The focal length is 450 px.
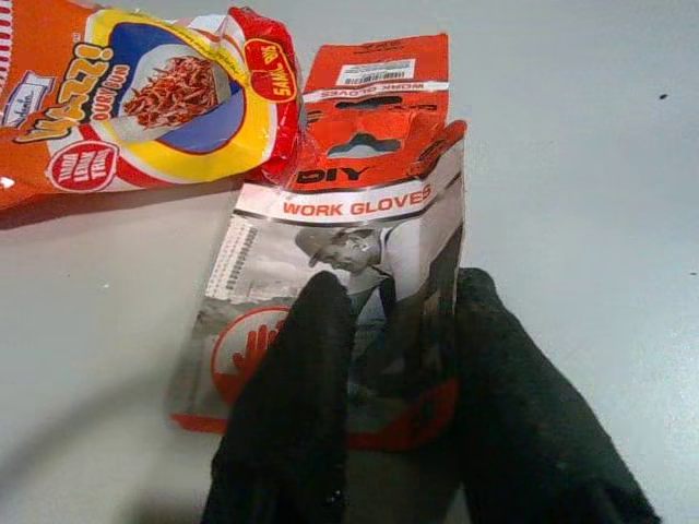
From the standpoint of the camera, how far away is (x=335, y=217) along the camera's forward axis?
0.126 meters

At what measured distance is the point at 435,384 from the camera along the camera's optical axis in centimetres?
8.7

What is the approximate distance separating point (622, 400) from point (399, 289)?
0.053 m

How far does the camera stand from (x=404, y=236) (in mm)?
118

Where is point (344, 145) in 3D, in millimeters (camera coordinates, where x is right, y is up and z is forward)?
(-2, 37, 140)

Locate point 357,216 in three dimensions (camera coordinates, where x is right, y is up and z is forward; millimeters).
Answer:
(2, 13, 125)

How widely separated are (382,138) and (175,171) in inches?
2.50

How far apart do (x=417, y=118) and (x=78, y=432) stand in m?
0.125

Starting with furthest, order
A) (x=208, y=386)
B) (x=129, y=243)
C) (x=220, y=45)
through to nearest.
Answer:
(x=220, y=45)
(x=129, y=243)
(x=208, y=386)

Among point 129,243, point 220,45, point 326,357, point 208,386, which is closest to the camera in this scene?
point 326,357

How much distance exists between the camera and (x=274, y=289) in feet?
0.371

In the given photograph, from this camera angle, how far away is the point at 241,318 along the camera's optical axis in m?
0.106

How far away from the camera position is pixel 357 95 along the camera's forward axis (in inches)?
6.06

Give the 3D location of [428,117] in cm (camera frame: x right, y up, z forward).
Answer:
(2.6, 4.7, 14.3)

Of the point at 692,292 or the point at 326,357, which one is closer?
the point at 326,357

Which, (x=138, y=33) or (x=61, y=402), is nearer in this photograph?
(x=61, y=402)

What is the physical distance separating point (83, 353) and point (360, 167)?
89mm

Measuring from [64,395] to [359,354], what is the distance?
0.067m

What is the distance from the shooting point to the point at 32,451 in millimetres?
92

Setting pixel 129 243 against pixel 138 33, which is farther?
pixel 138 33

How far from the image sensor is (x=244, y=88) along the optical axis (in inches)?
5.22

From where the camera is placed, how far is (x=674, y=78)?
0.518 ft

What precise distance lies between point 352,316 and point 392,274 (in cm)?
1.7
